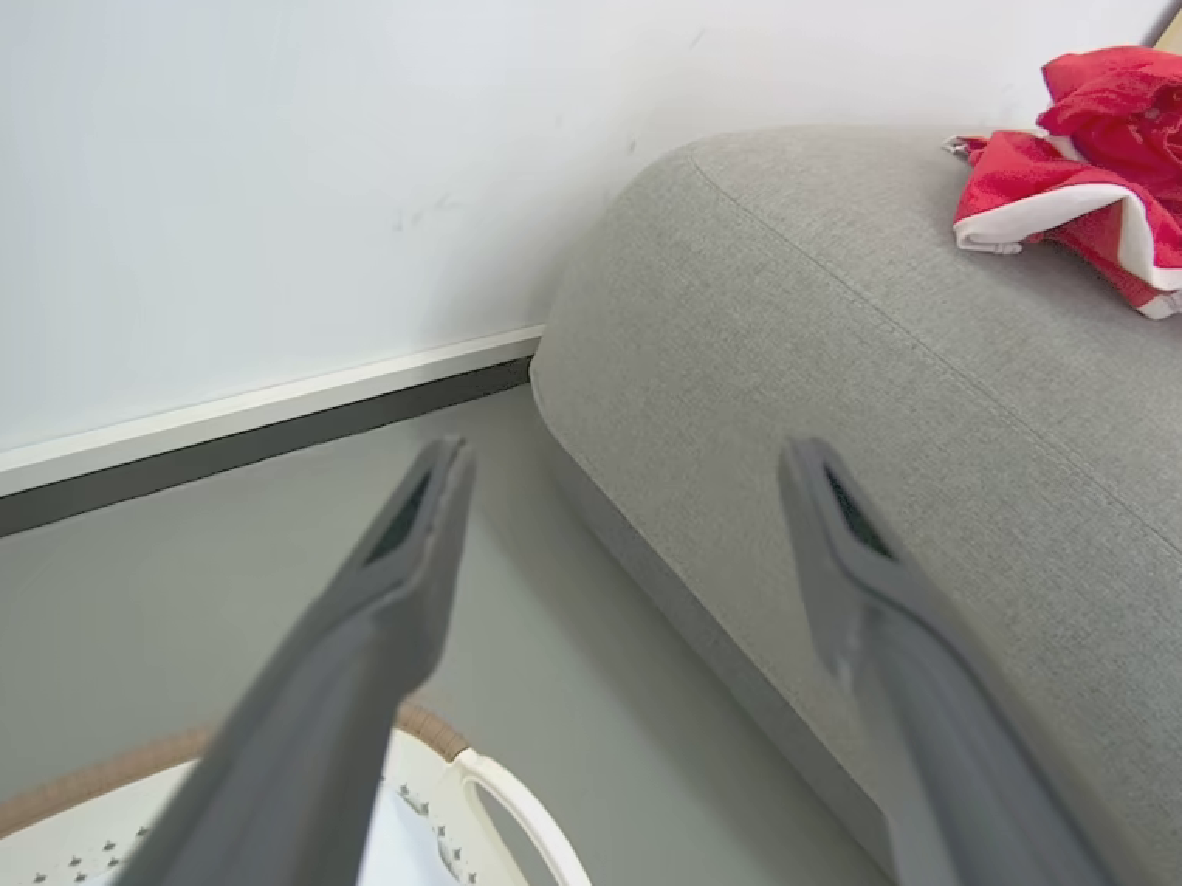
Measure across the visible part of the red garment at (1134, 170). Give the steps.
True size ≈ 13.1 cm
Edge pixels: (1115, 285), (1154, 51)
Size in the image = √((1154 − 1115)² + (285 − 51)²) = 237 px
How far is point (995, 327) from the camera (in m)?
0.398
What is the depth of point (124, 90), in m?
0.368
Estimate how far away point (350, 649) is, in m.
0.071
